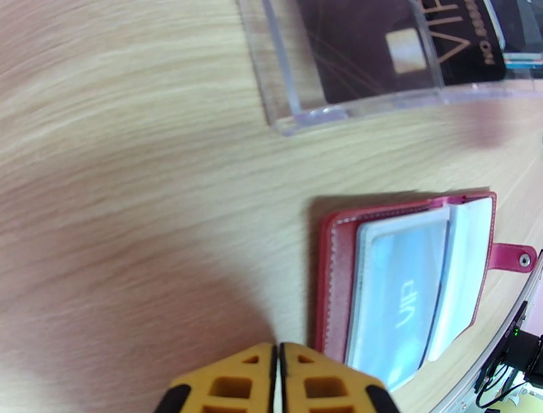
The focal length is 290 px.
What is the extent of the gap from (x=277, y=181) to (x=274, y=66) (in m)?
0.035

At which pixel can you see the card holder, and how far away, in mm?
(407, 285), 104 mm

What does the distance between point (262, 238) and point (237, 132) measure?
0.031 meters

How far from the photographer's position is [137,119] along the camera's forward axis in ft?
0.211

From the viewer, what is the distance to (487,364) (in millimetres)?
258

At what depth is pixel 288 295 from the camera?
3.63 inches

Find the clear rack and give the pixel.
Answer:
(353, 109)

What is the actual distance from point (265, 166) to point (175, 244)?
34 millimetres

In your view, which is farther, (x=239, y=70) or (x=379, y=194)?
(x=379, y=194)

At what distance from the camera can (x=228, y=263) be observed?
0.267ft

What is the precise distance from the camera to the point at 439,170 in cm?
12.1

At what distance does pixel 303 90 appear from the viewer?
0.083 metres

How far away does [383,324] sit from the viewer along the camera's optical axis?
100 millimetres

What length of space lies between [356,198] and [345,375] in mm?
59

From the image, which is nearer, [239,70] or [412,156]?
[239,70]

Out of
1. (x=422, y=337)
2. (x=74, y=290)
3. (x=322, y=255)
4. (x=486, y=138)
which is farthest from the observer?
(x=486, y=138)

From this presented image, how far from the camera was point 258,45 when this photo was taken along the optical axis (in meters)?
0.075

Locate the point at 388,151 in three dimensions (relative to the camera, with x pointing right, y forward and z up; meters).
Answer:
(0.045, 0.103, 0.024)

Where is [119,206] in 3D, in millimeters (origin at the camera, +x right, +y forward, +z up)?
(-40, 66, 1)
